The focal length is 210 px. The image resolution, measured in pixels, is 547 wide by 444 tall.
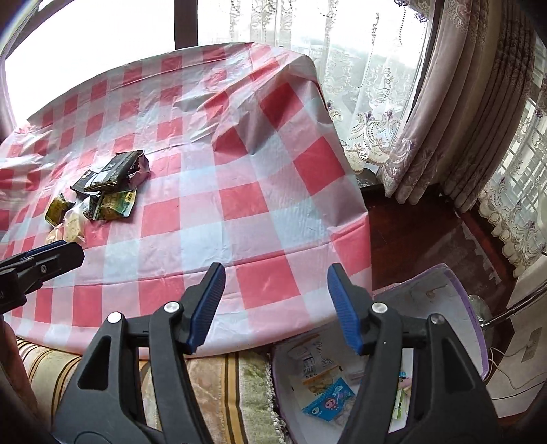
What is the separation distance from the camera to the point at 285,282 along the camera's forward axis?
0.205 metres

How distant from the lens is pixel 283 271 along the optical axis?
0.700ft

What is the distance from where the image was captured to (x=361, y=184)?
110.4cm

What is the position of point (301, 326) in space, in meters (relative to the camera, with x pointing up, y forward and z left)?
(-0.107, 0.176, -0.023)

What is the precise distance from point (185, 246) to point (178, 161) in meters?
0.167

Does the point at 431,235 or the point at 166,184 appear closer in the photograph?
the point at 166,184

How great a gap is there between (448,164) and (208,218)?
1.526 m

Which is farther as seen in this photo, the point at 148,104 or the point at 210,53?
the point at 210,53

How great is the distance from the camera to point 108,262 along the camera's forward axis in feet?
0.637

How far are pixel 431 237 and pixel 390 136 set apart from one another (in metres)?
0.705

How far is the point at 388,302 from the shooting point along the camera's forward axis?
32.5cm

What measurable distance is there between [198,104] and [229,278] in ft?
1.179

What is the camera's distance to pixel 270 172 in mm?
291

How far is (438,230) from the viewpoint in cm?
114.0

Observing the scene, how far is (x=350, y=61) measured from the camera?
637 mm

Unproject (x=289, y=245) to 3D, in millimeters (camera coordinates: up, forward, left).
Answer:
(-38, 233, -15)

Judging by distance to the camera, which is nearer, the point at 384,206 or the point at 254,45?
the point at 254,45
